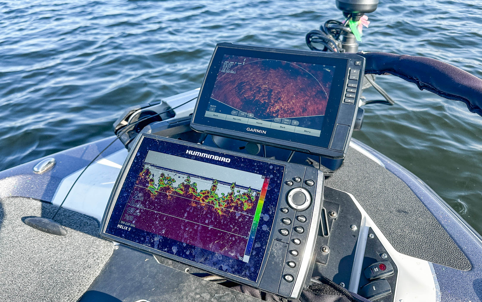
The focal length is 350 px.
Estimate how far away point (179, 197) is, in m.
0.516
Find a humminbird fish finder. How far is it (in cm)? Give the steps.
Position in the image: (218, 211)
Edges: (115, 184), (314, 238)
Size in the image = sqrt((314 - 115)^2 + (238 - 184)^2) = 206 px
Physical size: about 29.5 cm
Depth = focal length * physical size / size in the image = 350 * 29.5 / 206 = 50.1 cm
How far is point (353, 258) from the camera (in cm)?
56.8
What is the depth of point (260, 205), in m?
0.484
